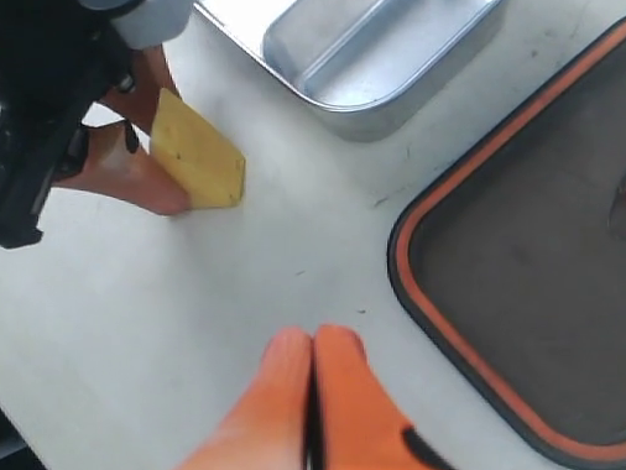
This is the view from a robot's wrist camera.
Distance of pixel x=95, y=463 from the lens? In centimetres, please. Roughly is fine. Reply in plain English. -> The camera is separated from pixel x=95, y=463 by 32 cm.
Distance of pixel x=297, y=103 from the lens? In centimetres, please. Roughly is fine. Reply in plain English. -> The camera is separated from pixel x=297, y=103 by 36 cm.
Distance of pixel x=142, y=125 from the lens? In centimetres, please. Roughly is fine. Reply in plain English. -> The camera is separated from pixel x=142, y=125 by 30 cm.
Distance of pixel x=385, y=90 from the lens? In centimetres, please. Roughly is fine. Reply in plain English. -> The camera is separated from pixel x=385, y=90 by 35 cm.
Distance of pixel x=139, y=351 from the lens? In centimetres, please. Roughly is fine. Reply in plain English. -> The camera is separated from pixel x=139, y=351 by 34 cm.
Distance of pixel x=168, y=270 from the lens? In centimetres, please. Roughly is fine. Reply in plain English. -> The camera is separated from pixel x=168, y=270 by 35 cm.
